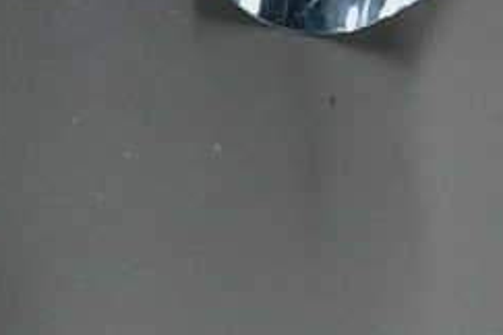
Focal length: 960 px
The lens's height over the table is 29 cm.
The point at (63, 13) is 0 cm above the table.
